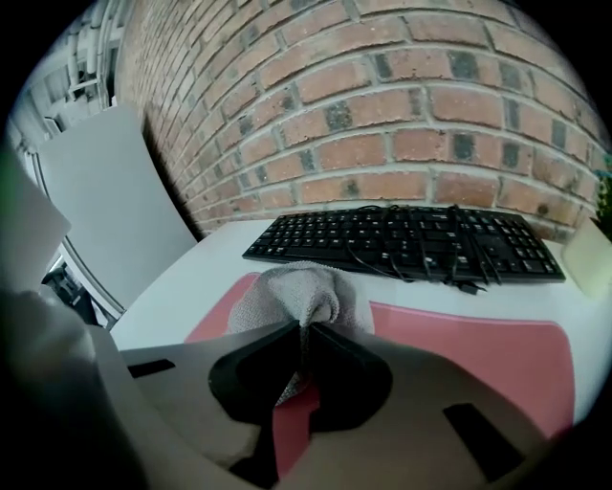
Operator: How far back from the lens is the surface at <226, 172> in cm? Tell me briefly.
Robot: Roughly 34 cm from the viewpoint.
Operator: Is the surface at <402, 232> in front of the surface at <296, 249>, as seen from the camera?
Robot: Yes.
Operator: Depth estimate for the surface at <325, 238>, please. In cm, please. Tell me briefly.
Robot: The depth is 19 cm.
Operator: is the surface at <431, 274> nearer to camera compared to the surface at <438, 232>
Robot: Yes.
